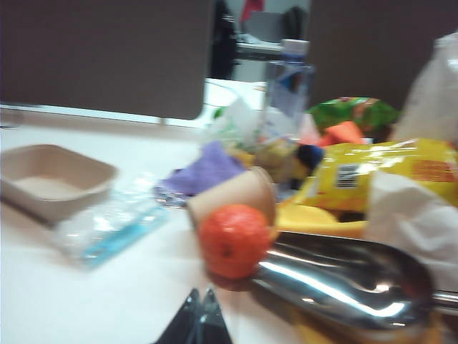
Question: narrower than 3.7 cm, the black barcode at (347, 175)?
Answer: yep

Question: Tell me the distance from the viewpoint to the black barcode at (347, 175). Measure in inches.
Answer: 16.3 in

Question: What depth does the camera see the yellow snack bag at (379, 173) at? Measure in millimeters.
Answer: 386 mm

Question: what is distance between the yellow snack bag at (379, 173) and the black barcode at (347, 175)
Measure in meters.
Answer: 0.040 m

